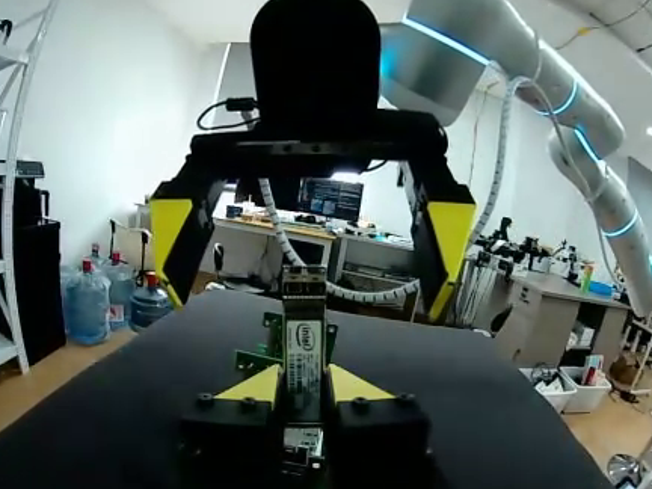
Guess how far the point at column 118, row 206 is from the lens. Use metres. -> approx. 2.191 m
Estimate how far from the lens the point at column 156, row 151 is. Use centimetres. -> approx. 258.4 cm
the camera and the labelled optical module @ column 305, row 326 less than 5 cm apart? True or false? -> false
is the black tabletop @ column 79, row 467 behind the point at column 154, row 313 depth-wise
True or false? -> false
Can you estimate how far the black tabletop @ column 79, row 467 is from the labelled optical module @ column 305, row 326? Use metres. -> approx. 0.272 m
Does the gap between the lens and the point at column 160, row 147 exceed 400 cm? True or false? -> false
